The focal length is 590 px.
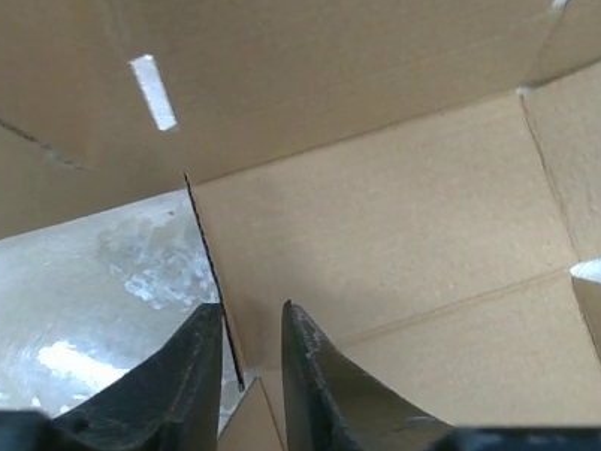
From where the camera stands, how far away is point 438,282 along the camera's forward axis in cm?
17.9

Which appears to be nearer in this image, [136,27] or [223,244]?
[136,27]

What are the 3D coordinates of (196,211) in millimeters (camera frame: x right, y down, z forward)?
(-34, -5, 188)

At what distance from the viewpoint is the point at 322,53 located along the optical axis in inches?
5.31

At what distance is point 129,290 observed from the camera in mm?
189

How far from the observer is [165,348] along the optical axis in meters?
0.109

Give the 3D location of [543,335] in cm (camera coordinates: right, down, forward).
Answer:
(7.2, 3.3, 18.0)

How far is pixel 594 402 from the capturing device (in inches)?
7.02

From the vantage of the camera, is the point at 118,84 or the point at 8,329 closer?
the point at 118,84

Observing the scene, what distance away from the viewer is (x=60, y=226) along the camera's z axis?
7.55 inches

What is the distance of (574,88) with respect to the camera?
186 millimetres

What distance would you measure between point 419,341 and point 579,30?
0.313ft

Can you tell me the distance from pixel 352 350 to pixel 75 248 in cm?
9.6

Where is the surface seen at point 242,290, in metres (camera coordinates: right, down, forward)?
(-0.018, 0.020, 0.181)

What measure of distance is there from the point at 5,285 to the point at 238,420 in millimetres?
90

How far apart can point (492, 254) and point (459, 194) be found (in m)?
0.020

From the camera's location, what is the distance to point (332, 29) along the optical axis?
0.127 meters

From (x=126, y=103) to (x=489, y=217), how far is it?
11.1 centimetres

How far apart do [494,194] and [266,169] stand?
70mm

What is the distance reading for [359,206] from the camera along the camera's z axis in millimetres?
182
